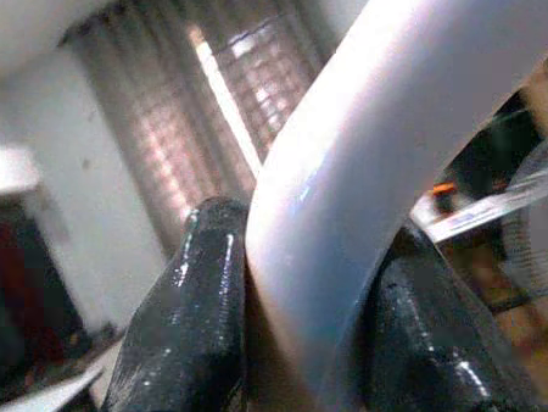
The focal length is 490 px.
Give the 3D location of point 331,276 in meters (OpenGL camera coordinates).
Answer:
(0.008, -0.010, -0.069)

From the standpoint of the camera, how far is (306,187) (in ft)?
0.221

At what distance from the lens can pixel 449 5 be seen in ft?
0.207

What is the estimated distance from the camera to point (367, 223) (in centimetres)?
6.7

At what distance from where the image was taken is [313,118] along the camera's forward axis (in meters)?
0.069

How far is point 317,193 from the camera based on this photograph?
0.067 meters

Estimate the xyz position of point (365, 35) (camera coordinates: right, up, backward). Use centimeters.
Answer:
(1.3, 2.4, -6.8)

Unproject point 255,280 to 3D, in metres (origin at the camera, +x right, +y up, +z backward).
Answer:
(-0.003, -0.011, -0.070)

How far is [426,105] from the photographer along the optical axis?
65mm

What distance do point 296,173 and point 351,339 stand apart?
0.081ft

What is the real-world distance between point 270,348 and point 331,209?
22 millimetres

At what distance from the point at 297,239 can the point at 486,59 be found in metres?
0.035

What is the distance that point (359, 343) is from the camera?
0.072 m

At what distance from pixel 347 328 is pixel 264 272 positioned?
0.046 feet

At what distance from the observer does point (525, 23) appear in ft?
0.212

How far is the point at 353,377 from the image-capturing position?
7.2 centimetres
